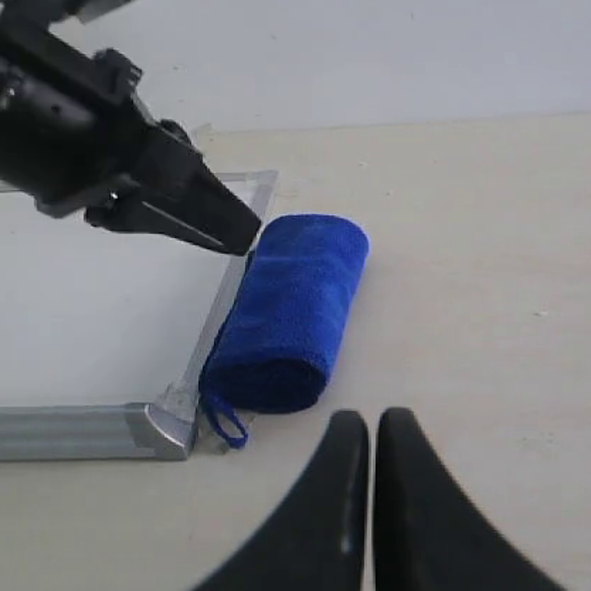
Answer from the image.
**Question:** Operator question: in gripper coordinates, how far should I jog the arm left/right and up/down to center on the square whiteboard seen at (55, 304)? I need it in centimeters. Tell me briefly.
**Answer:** Move 21.0 centimeters left and 11.0 centimeters down.

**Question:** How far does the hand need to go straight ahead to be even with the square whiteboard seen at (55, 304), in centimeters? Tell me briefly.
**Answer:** 33.2 centimeters along the approach axis.

